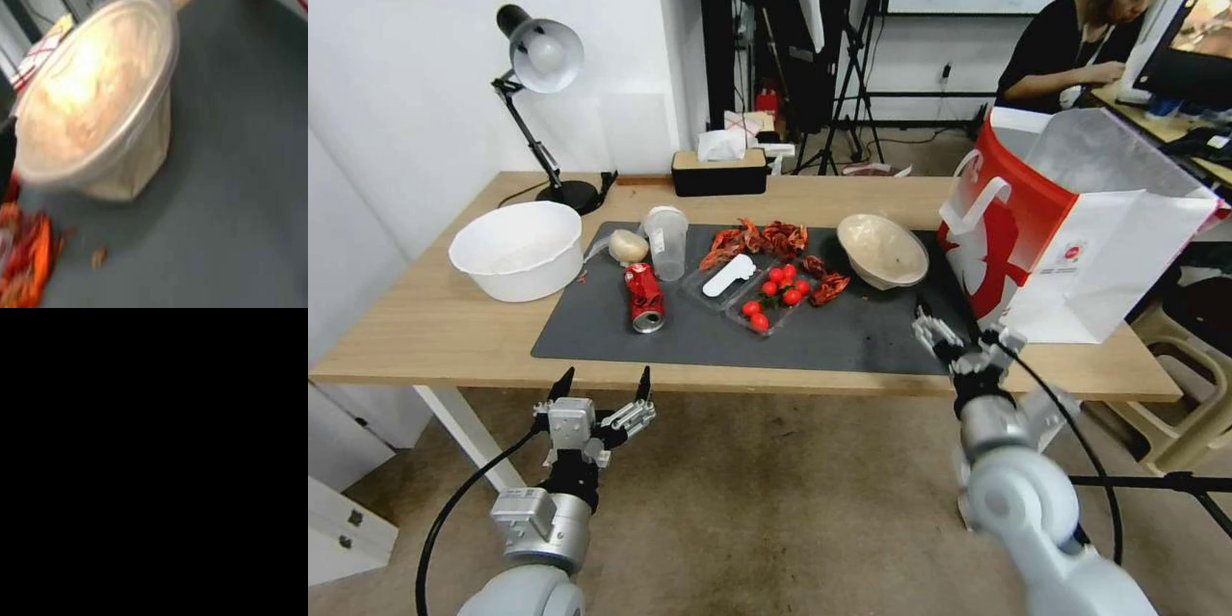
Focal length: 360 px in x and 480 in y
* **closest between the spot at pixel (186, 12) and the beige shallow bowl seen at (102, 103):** beige shallow bowl seen at (102, 103)
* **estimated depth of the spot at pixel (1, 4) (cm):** 114.0
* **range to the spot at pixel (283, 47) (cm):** 27.4
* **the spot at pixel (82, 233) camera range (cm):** 28.6
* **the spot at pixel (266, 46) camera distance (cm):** 28.8
